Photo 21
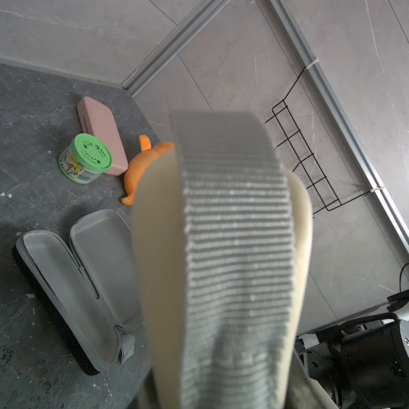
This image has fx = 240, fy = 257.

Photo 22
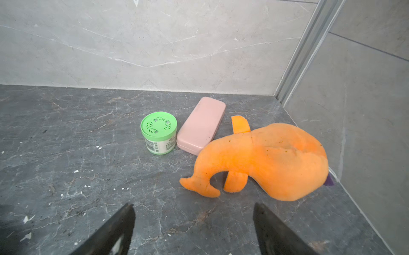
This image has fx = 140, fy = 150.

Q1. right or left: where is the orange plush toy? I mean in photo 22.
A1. Right

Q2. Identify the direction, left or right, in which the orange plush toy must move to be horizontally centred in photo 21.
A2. Right

